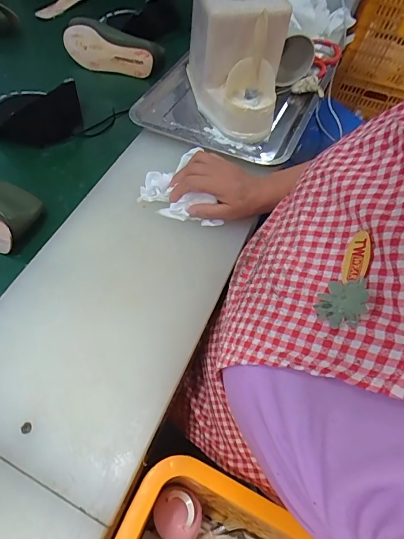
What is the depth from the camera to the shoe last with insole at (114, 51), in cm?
79.2
